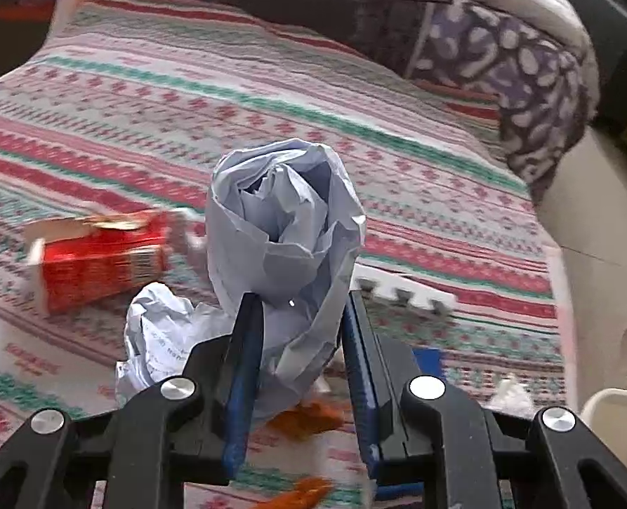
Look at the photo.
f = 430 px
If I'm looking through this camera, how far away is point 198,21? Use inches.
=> 18.6 inches.
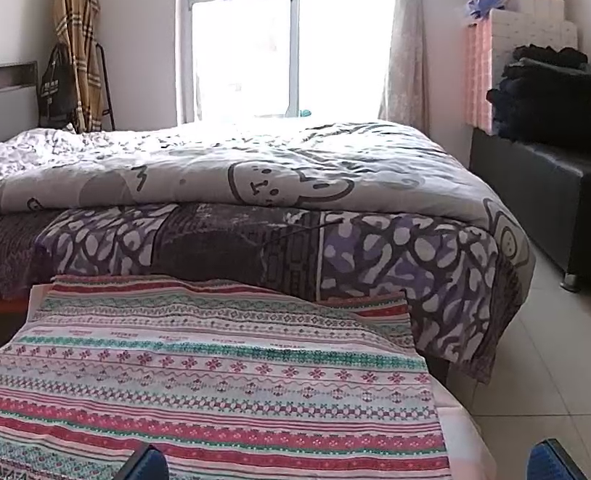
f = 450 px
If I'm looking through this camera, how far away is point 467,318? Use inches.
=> 23.3 inches.
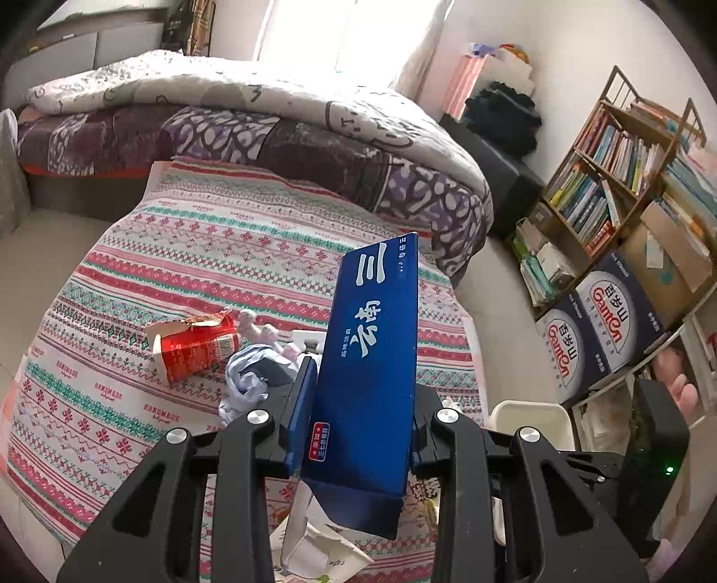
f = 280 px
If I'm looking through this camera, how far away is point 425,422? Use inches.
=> 3.0 inches.
